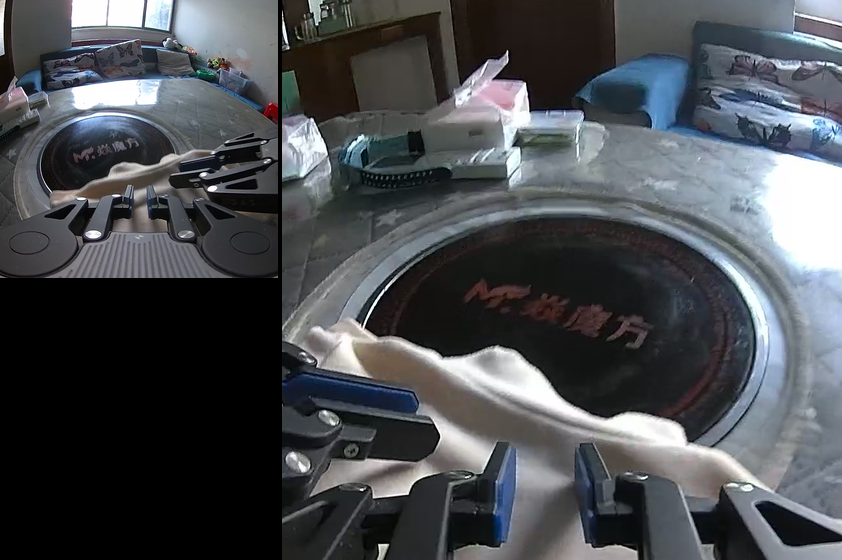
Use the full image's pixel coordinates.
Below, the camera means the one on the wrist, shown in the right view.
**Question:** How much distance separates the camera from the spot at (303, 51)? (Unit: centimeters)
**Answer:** 181 cm

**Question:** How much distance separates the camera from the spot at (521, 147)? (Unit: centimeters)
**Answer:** 50 cm

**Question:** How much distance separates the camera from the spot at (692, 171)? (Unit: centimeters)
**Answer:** 44 cm

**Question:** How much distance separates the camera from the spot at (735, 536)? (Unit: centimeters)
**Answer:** 7 cm

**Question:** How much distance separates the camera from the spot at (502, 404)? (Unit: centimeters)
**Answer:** 19 cm

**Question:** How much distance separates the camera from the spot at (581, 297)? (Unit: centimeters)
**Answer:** 29 cm

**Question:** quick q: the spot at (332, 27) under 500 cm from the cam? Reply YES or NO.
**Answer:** YES

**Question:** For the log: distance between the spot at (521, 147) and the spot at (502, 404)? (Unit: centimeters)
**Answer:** 36 cm

